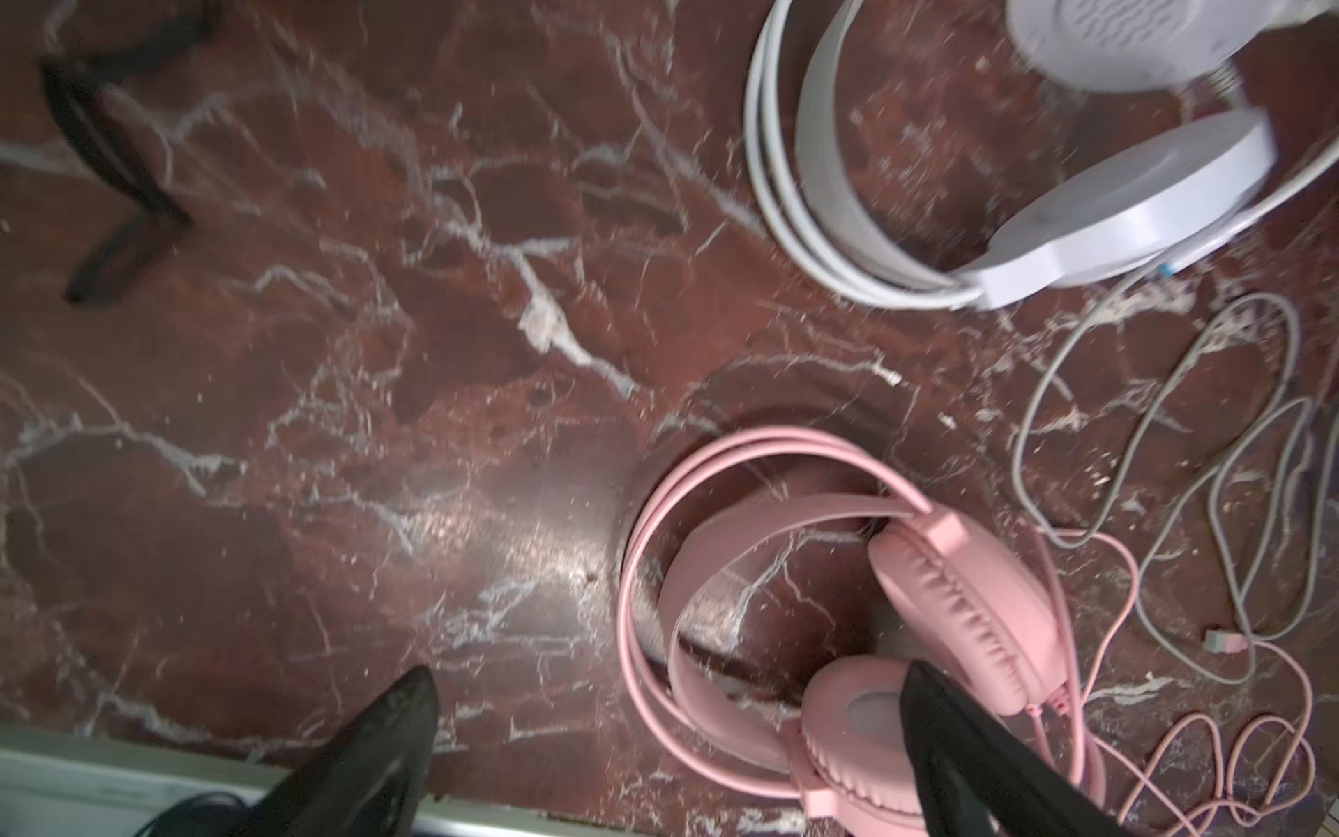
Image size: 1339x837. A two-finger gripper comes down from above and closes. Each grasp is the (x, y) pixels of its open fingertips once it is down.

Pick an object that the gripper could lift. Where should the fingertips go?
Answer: [[918, 652], [1068, 604]]

